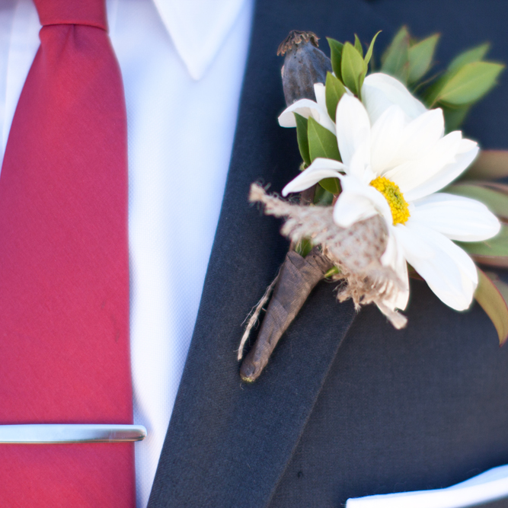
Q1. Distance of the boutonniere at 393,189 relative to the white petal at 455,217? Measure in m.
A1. 0.021 m

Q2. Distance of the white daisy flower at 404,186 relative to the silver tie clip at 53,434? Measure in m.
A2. 0.134 m

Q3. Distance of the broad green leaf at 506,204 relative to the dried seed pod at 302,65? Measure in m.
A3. 0.088 m

